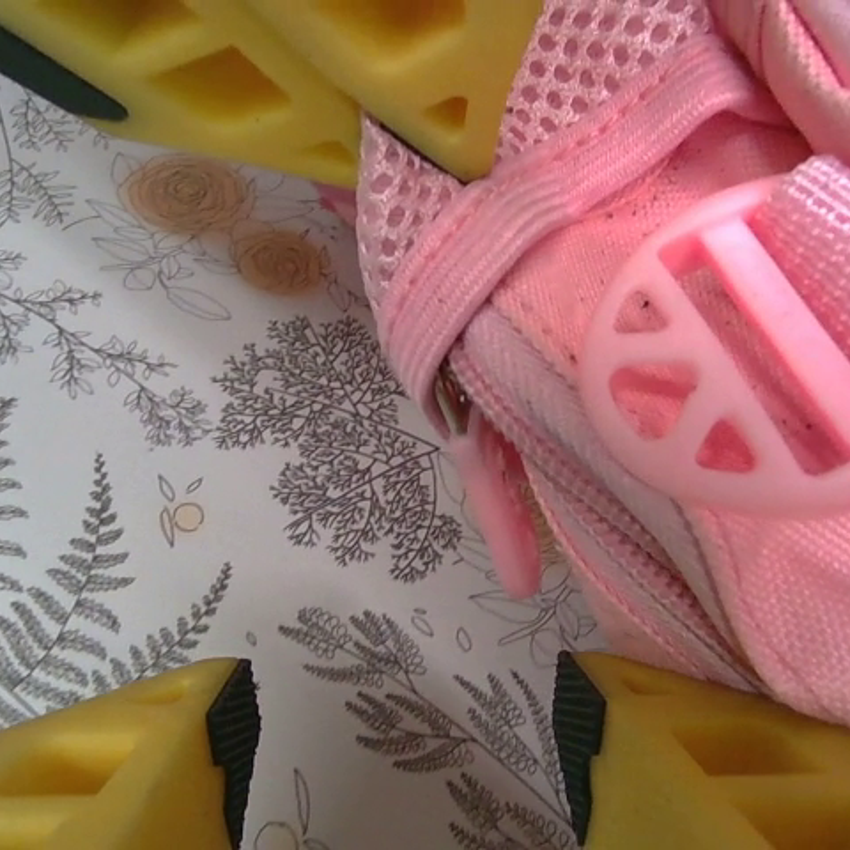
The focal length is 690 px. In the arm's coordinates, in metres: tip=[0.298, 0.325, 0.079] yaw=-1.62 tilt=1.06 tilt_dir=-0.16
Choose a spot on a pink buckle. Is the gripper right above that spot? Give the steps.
Pink buckle: pixel (728, 383)
Spot straight below the gripper: (351, 765)
Offset right in the image ≈ 0.022 m
Offset up in the image ≈ 0.016 m
Image right, in the arm's axes = (cos(yaw), sin(yaw)) = (cos(-1.62), sin(-1.62)) = (-0.049, -0.999)
Image up, in the arm's axes = (-sin(yaw), cos(yaw)) = (0.999, -0.049)
Move = offset right × image right + offset up × image up = 0.022 × (-0.049, -0.999) + 0.016 × (0.999, -0.049) = (0.015, -0.023) m
Target = tip + move = (0.298, 0.325) + (0.015, -0.023) = (0.313, 0.302) m
Distance to move = √(0.015² + (-0.023)²) = 0.027 m
Lined up (within 0.02 m)? 0.027 ≥ 0.02, so no
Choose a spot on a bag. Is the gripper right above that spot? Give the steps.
Bag: pixel (819, 587)
Spot straight below the gripper: (351, 765)
Offset right in the image ≈ 0.033 m
Offset up in the image ≈ 0.001 m
Image right, in the arm's axes = (cos(yaw), sin(yaw)) = (cos(-1.62), sin(-1.62)) = (-0.049, -0.999)
Image up, in the arm's axes = (-sin(yaw), cos(yaw)) = (0.999, -0.049)
Move = offset right × image right + offset up × image up = 0.033 × (-0.049, -0.999) + 0.001 × (0.999, -0.049) = (-0.001, -0.033) m
Target = tip + move = (0.298, 0.325) + (-0.001, -0.033) = (0.297, 0.292) m
Distance to move = √((-0.001)² + (-0.033)²) = 0.033 m
Lined up (within 0.02 m)? 0.033 ≥ 0.02, so no
